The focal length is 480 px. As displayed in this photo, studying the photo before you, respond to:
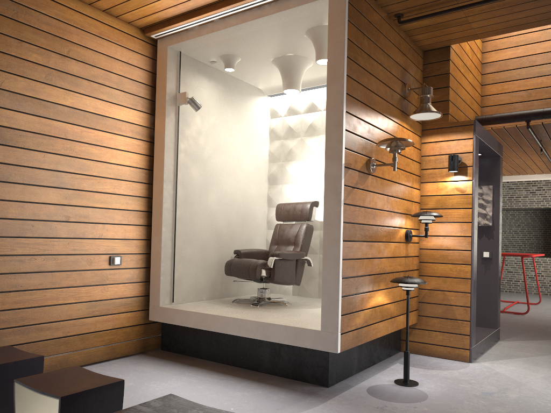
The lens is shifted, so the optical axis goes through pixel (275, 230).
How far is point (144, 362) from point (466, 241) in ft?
10.5

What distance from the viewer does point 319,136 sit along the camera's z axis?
17.9 ft

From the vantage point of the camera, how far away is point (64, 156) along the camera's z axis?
3856 mm

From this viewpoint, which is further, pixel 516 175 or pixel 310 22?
pixel 516 175

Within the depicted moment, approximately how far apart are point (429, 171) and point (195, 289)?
2642mm

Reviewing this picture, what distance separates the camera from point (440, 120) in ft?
15.5

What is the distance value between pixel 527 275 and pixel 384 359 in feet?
27.2

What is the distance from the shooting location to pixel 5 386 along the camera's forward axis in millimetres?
2665

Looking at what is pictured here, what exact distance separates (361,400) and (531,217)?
10547mm

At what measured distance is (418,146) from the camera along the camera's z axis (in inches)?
187

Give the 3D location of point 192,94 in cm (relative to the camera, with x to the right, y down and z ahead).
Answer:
(-83, -136, 478)

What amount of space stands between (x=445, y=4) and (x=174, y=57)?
2.46m

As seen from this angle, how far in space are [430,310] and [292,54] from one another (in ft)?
9.37

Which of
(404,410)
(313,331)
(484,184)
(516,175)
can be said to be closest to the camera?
(404,410)

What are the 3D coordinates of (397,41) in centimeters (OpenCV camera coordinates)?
(109, -169, 426)

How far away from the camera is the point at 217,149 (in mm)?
5089

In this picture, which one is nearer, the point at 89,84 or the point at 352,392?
the point at 352,392

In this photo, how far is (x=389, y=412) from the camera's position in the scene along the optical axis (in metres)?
3.14

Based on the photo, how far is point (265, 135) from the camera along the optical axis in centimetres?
579

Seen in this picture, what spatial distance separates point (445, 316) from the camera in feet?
15.2

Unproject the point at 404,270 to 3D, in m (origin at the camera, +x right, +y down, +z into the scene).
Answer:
(1.21, 0.38, 4.47)

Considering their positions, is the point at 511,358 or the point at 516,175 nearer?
the point at 511,358

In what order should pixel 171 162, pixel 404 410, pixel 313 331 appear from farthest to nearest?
pixel 171 162, pixel 313 331, pixel 404 410
